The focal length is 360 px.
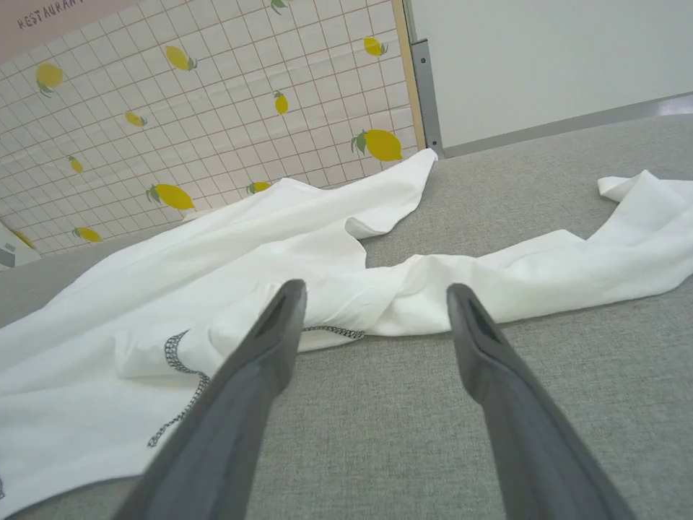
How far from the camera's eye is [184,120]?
0.861 meters

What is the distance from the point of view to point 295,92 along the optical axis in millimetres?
804

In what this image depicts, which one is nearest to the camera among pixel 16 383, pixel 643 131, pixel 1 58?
pixel 16 383

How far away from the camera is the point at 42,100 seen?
845mm

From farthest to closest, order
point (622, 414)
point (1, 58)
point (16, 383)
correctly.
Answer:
1. point (1, 58)
2. point (16, 383)
3. point (622, 414)

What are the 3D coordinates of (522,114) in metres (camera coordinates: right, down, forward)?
(0.495, -0.408, 0.965)

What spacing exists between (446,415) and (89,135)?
3.531 ft

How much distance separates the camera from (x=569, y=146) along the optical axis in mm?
327

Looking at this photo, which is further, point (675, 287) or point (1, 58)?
point (1, 58)

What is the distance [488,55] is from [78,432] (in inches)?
41.35

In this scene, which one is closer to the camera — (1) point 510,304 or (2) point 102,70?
(1) point 510,304

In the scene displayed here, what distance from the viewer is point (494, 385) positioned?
74 mm

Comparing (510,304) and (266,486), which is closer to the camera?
(266,486)

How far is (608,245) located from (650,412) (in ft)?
0.302

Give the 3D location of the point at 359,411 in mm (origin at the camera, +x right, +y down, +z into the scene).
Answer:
(7, 77, 180)

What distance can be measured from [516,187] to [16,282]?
0.597 m

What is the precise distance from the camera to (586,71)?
881mm

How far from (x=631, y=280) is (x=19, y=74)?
3.893 feet

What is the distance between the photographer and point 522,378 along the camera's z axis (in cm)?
7.2

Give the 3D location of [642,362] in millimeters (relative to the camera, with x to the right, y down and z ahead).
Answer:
(141, 49, 160)

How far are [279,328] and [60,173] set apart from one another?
1.195 metres

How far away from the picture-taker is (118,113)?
0.858 m

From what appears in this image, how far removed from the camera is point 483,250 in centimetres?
23.8
